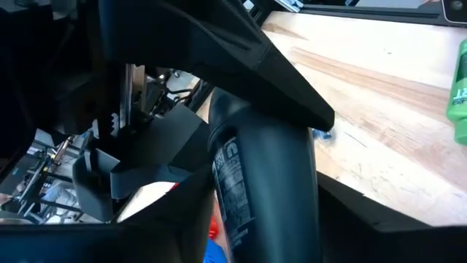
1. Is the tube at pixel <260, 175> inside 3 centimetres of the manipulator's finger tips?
No
